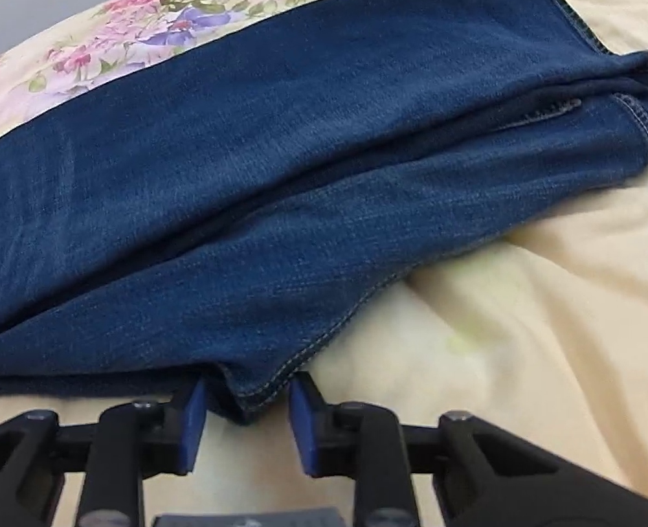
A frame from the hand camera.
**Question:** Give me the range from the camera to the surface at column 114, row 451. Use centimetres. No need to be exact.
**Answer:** The surface at column 114, row 451 sits about 7 cm away.

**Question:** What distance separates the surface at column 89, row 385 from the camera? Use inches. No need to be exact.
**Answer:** Roughly 7 in.

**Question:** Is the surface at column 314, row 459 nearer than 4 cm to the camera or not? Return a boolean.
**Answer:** False

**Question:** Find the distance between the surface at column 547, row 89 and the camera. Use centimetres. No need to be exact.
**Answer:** 22 cm from the camera.

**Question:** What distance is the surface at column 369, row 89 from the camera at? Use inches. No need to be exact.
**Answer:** The camera is 11 in from the surface at column 369, row 89.

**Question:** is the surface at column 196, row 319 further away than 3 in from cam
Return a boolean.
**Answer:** True

